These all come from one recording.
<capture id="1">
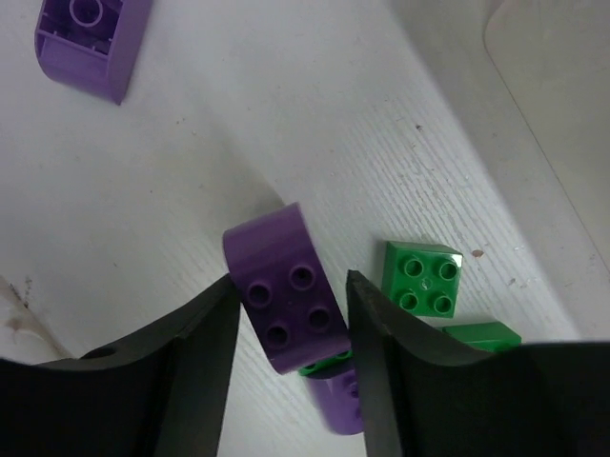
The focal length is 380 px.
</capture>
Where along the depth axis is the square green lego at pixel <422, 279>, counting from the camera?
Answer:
17.3 centimetres
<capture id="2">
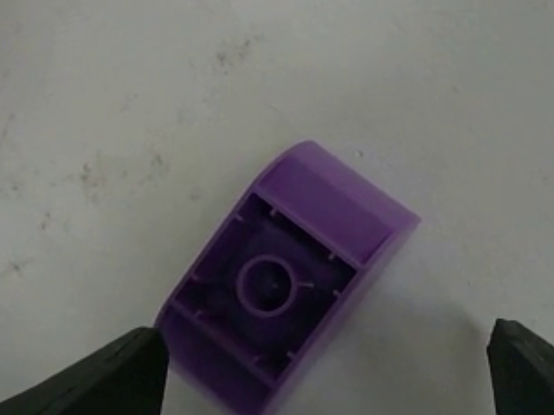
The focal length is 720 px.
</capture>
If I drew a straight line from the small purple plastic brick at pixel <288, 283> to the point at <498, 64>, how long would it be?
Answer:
7.1 centimetres
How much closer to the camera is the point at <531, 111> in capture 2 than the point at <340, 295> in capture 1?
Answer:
3.1 centimetres
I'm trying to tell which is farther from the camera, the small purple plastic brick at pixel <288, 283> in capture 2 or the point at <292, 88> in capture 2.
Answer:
the point at <292, 88> in capture 2
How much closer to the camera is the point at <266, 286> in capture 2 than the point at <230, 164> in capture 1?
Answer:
2.6 centimetres
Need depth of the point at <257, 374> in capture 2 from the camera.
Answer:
15.1 centimetres
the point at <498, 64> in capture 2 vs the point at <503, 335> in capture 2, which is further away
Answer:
the point at <498, 64> in capture 2
